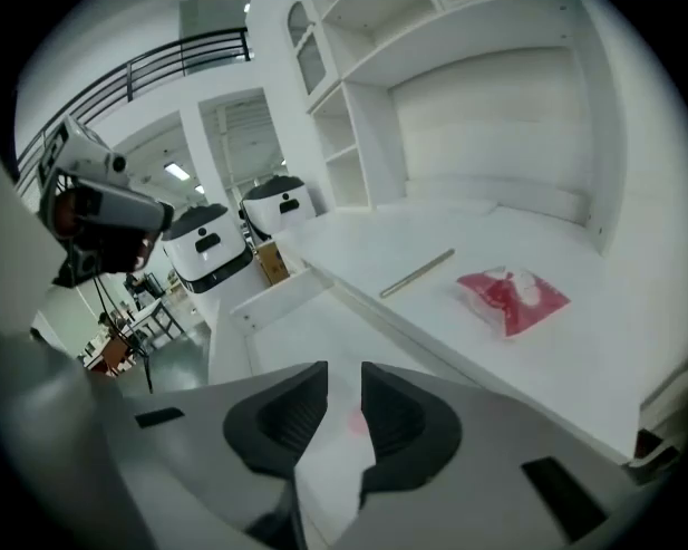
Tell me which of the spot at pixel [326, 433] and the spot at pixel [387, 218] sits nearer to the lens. spot at pixel [326, 433]
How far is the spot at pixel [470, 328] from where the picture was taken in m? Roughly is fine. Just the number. 0.13
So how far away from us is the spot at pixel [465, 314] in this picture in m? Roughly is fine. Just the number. 0.15
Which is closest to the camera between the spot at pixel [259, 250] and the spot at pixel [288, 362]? spot at pixel [288, 362]
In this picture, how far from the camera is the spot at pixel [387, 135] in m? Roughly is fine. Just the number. 0.57
